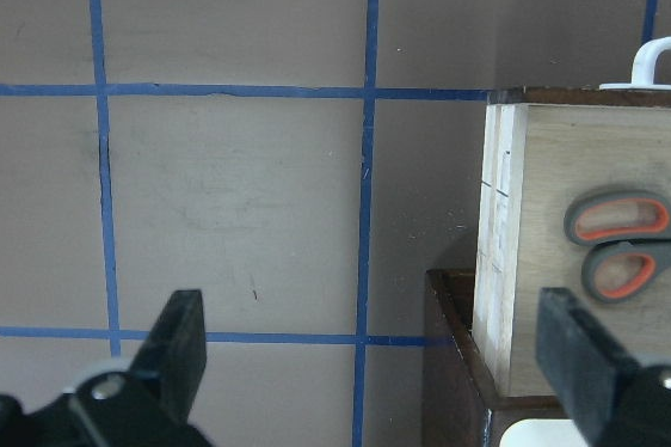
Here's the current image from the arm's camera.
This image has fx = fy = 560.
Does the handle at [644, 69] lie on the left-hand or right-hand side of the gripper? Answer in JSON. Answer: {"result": "right"}
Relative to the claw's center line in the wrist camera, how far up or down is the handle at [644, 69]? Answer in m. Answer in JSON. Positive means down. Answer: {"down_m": -0.050}
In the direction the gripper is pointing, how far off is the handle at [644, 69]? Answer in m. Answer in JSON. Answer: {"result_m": 0.290}
